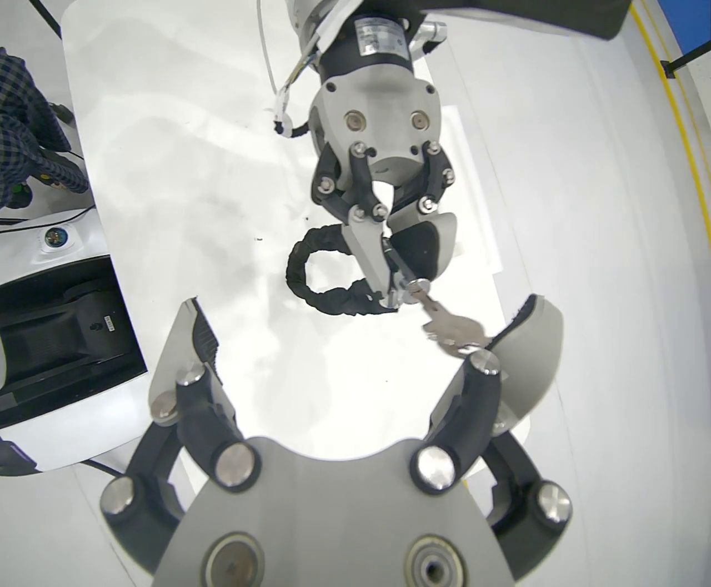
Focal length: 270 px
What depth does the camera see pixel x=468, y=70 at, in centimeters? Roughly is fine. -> The depth is 118 centimeters.
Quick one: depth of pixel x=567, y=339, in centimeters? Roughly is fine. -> Close to 127 centimeters.
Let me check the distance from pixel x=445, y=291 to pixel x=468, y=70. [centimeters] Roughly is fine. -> Around 129 centimeters.
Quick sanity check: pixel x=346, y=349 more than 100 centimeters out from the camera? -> no
